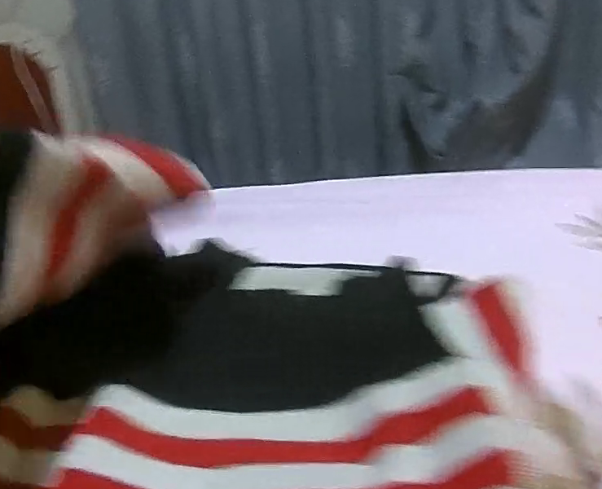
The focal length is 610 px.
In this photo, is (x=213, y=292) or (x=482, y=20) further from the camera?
(x=482, y=20)

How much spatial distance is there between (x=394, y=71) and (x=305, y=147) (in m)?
0.299

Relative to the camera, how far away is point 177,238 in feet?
1.393

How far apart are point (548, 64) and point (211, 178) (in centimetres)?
88.5

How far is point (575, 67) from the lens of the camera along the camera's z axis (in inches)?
48.52

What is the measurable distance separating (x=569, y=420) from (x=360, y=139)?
131.0cm

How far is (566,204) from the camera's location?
0.410 metres

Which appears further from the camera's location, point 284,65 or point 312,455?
point 284,65

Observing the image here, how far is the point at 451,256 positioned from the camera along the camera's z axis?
35.9 centimetres

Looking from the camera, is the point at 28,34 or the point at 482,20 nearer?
the point at 482,20

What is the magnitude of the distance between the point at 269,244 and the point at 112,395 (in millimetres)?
166

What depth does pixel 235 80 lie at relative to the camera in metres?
1.480

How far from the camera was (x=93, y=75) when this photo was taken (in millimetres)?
1516

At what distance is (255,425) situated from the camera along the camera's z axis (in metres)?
0.238

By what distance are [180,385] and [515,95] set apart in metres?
1.169

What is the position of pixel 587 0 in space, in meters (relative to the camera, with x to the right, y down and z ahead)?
(0.621, -0.574, 1.172)

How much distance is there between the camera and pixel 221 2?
140.1 centimetres

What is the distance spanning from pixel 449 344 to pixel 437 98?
3.969ft

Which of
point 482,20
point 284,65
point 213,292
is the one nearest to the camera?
point 213,292

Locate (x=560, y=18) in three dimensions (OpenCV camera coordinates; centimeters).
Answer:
(55.0, -51.5, 117.4)

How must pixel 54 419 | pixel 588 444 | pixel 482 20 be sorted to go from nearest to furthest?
1. pixel 588 444
2. pixel 54 419
3. pixel 482 20

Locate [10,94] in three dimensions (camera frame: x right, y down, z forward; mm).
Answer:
(-823, -470, 1584)

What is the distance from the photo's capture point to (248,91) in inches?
58.58
